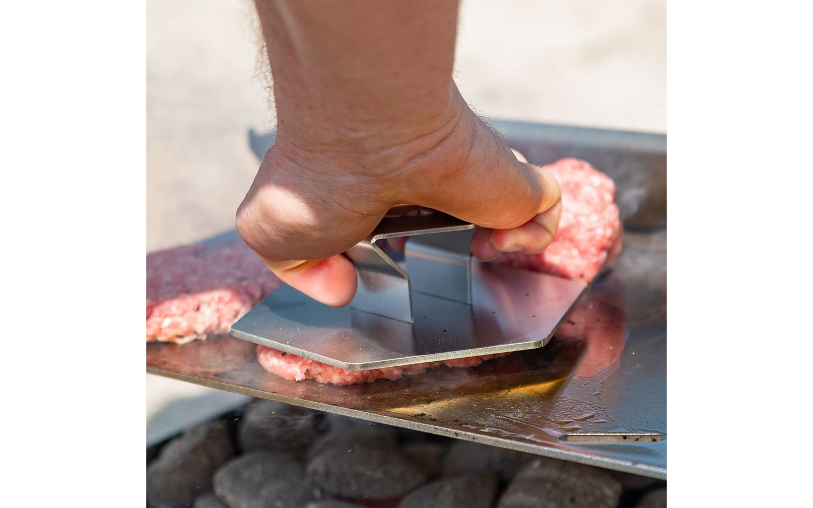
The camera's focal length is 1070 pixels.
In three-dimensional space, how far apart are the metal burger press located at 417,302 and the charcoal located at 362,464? roughly 3.1 inches
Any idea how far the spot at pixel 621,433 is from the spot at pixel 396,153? ~5.7 inches
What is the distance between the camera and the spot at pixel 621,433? 16.7 inches from the camera.
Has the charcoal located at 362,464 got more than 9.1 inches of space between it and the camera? yes
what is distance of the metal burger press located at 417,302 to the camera Maybe 19.8 inches.
